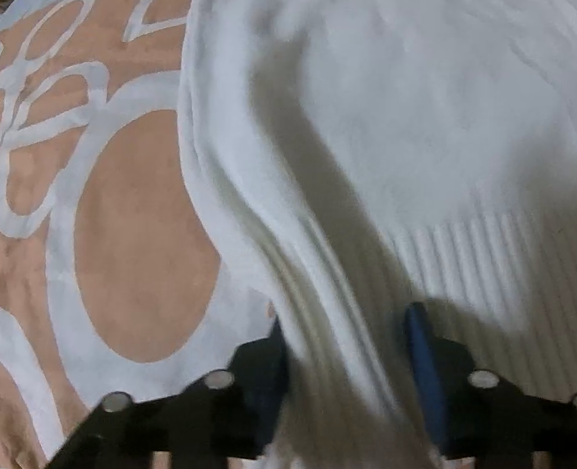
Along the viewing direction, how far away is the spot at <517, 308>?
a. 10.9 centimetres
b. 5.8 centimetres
a.
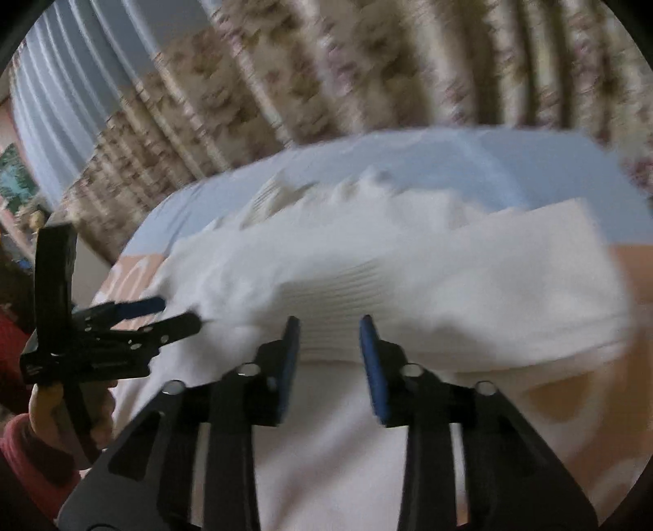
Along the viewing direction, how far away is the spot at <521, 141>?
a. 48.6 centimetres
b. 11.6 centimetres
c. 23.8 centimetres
c.
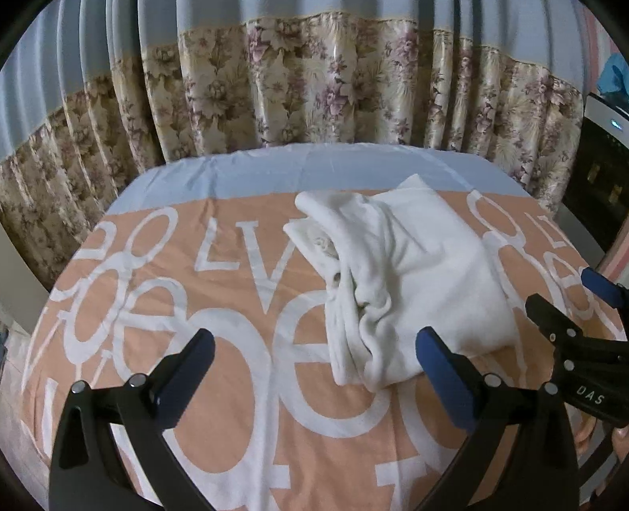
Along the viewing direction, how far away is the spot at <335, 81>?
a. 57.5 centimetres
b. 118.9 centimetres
a.
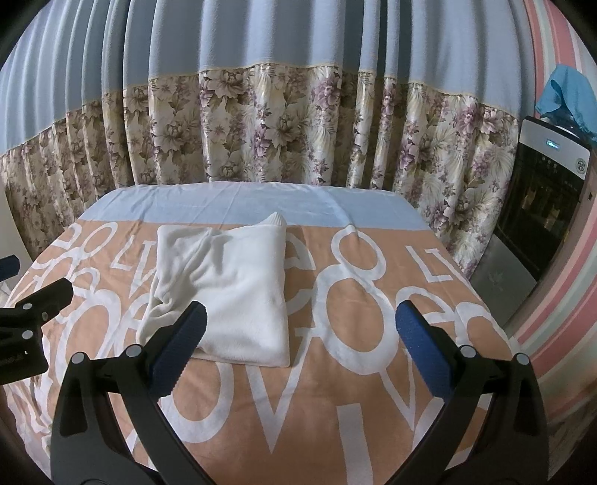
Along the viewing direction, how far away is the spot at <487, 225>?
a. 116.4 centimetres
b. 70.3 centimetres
b.
